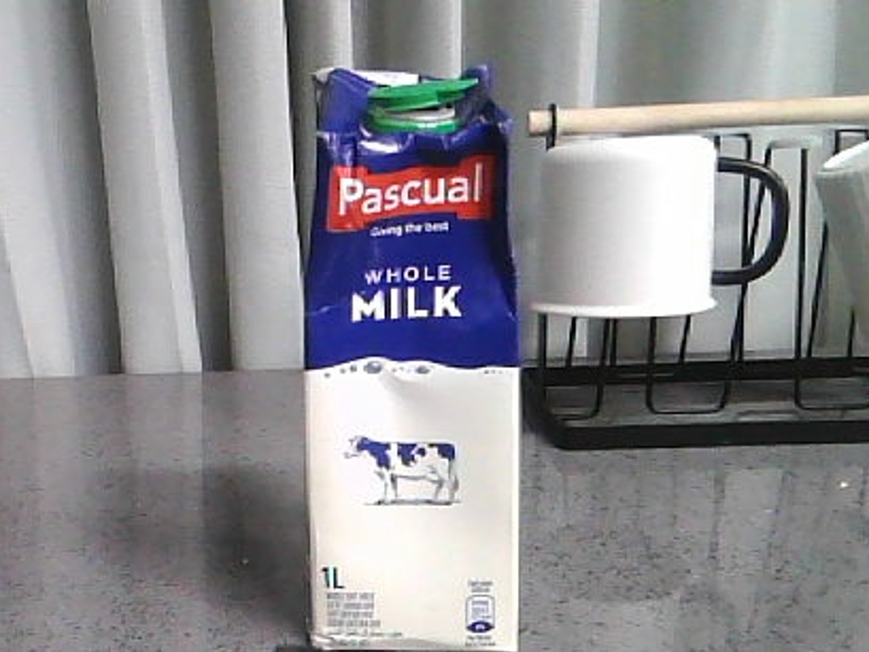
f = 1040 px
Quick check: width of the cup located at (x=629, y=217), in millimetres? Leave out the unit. 122
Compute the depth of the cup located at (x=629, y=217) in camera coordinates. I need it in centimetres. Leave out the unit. 53
